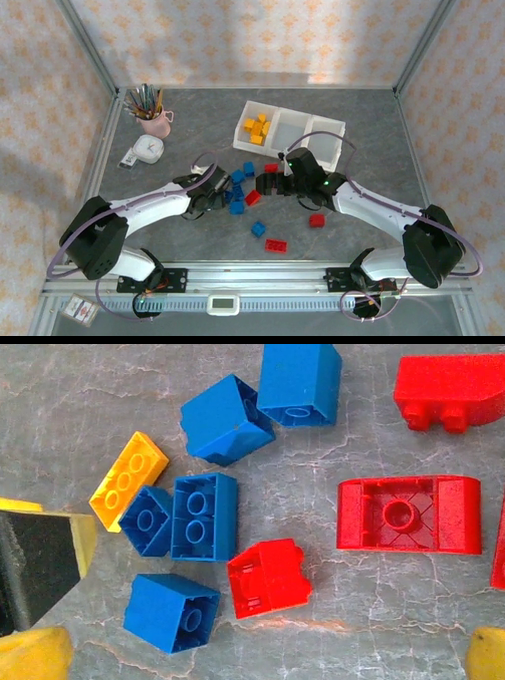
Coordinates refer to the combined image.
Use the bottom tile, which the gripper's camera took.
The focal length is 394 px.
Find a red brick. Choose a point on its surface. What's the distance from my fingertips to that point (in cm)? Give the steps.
Where the fingertips would meet: at (269, 646), depth ≈ 9.3 cm
Red brick: at (269, 578), depth ≈ 17.7 cm
Ahead = object depth − fingertip depth = 17.7 − 9.3 = 8.4 cm
Right of the fingertips ≈ 0.0 cm
Down from the fingertips ≈ 0.1 cm
Straight-line distance = √(ahead² + right² + down²) = √(8.4² + 0.0² + 0.1²) = 8.4 cm
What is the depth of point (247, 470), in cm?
23.4
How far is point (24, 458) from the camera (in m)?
0.352
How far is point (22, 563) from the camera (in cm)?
18.2
